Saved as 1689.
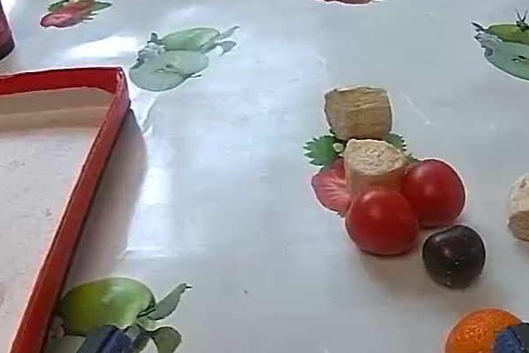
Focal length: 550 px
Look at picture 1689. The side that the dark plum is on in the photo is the right.
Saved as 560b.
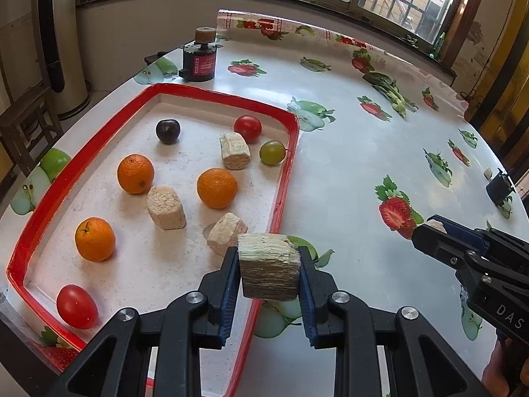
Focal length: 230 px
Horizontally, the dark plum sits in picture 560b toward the left.
